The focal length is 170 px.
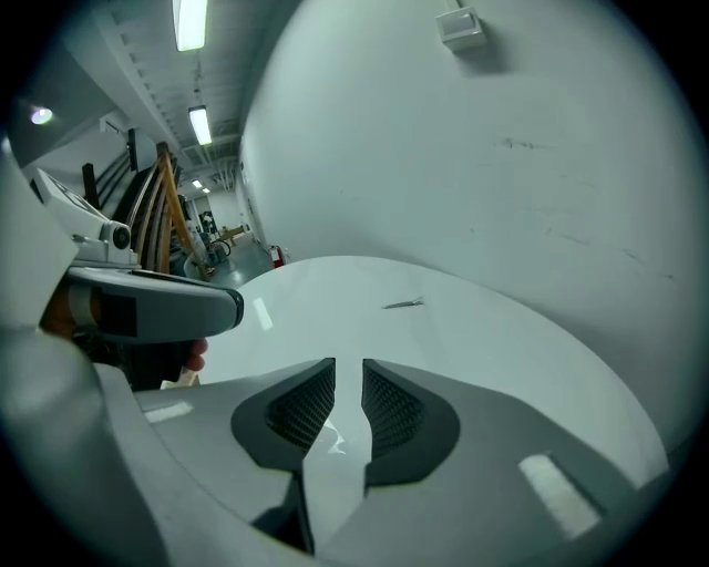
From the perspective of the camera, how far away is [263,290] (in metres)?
0.451

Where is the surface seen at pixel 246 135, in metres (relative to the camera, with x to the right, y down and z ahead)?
(-1.403, -1.909, 1.612)

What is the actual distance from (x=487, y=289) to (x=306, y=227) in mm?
1029

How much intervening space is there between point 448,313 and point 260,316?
39.8 centimetres

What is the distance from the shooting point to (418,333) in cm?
26.8

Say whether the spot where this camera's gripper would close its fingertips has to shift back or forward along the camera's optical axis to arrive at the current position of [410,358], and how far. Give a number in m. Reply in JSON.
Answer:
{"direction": "forward", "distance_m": 0.124}

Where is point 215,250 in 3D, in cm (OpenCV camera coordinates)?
(-282.1, -56.9, 290.0)

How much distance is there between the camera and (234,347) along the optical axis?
27.3 cm

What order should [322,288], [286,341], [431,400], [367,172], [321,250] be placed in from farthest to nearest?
[321,250] > [367,172] > [322,288] > [286,341] > [431,400]

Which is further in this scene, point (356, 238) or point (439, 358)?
point (356, 238)

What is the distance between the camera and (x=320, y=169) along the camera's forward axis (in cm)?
68.9

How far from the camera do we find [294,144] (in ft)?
2.569

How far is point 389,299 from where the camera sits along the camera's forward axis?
0.358 m

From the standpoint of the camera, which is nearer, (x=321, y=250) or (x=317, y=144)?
(x=317, y=144)

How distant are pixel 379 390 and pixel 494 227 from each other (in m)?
0.382

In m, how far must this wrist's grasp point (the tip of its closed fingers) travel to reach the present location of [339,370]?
0.147

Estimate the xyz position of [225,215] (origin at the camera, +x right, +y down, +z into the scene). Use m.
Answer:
(-3.262, -1.629, 3.595)

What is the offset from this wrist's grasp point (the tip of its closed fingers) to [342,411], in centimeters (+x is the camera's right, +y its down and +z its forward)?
(-0.4, 11.3, 7.0)

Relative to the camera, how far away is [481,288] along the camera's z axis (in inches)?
13.52

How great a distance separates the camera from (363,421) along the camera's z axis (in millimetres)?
163

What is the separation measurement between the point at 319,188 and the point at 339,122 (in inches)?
12.92

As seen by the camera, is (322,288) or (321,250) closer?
(322,288)

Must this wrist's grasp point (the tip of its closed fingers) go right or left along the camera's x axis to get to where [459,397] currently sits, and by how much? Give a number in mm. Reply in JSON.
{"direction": "right", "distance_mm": 54}

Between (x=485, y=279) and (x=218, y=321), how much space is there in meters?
0.466

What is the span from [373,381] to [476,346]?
9.25 inches

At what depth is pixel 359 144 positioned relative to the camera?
18.23 inches

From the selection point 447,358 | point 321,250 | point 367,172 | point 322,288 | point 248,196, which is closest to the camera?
point 447,358
